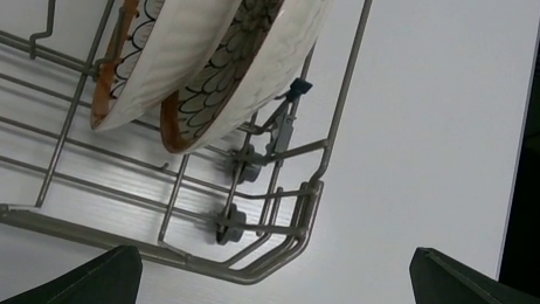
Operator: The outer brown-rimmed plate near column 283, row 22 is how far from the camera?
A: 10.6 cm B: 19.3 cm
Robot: B
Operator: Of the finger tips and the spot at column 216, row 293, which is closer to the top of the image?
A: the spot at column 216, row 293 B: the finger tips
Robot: B
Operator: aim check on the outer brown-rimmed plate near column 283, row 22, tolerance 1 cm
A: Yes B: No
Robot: B
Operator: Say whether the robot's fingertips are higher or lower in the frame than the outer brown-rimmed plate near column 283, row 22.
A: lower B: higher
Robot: A
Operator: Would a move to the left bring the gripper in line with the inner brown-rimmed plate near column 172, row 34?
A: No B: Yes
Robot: B
